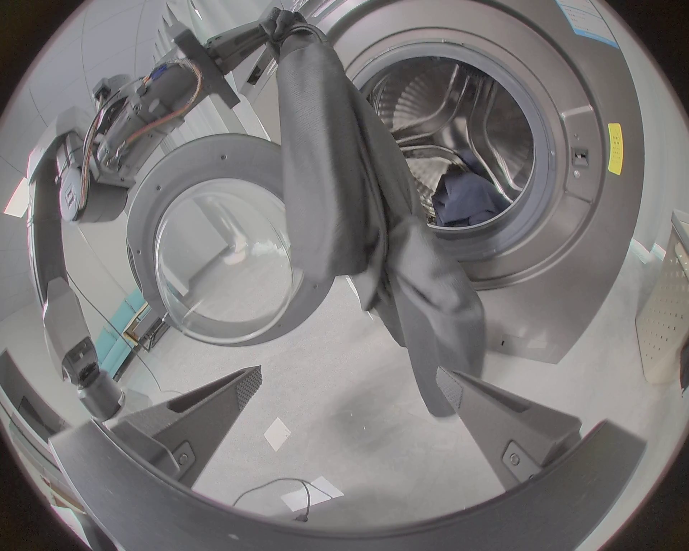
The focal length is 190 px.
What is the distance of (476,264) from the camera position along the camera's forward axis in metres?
0.270

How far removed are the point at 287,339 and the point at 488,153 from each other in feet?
3.066

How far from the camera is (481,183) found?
321 millimetres

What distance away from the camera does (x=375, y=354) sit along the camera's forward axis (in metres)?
0.552

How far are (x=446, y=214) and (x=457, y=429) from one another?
484 mm

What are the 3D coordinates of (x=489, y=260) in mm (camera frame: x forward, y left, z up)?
(249, -226, 22)

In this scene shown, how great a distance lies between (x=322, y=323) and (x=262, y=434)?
47.7 centimetres

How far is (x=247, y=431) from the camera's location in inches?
19.04

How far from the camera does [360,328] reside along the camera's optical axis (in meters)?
0.659

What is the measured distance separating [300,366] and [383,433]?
0.372 m

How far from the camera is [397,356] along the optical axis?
51.7 cm

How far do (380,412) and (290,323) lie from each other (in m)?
0.330

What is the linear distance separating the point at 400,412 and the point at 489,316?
0.313 m

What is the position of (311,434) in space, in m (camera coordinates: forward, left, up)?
(0.425, 0.098, -0.458)

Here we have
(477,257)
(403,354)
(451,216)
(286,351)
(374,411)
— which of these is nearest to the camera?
(477,257)

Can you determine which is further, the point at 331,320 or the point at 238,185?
the point at 331,320

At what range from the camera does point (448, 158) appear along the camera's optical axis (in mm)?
402

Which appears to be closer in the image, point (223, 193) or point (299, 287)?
point (223, 193)

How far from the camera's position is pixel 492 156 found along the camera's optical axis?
32.8 centimetres

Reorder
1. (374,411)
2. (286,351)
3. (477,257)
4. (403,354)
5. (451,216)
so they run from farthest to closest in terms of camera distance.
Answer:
1. (286,351)
2. (403,354)
3. (374,411)
4. (451,216)
5. (477,257)

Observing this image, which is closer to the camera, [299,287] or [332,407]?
[299,287]

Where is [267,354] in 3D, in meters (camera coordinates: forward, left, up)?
(0.742, 0.342, -0.353)

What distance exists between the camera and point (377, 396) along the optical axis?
44.9 cm
